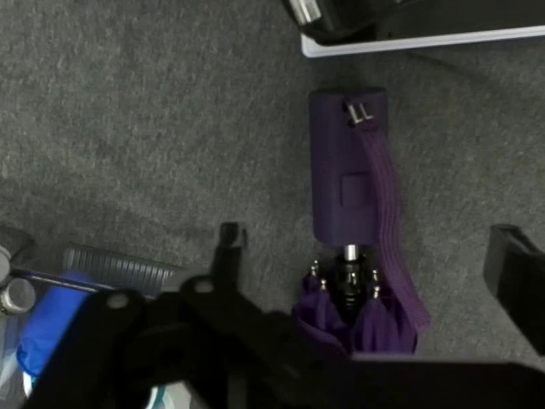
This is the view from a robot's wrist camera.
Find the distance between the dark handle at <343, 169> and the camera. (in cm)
25 centimeters

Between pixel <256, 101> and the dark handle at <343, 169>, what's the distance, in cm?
6 centimeters

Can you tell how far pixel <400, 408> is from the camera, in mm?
74 millimeters

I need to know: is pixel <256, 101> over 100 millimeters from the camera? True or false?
true

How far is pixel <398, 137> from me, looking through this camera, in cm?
26 centimeters

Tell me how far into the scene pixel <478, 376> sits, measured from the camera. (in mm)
92 millimeters

